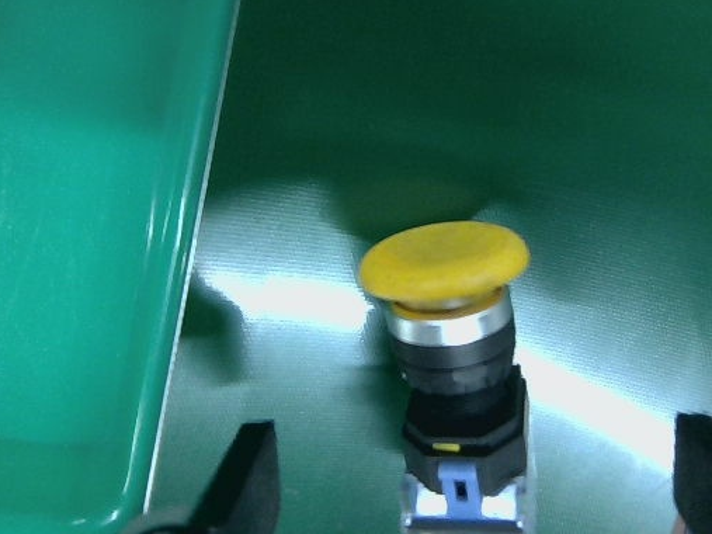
Query: Left or right of the claw is the yellow-capped button at (427,266)?
Result: Left.
Query: For alignment with the yellow-capped button at (427,266), how much vertical motion in the tool frame does the gripper need? A rough figure will do.
Result: Up by 4 centimetres.
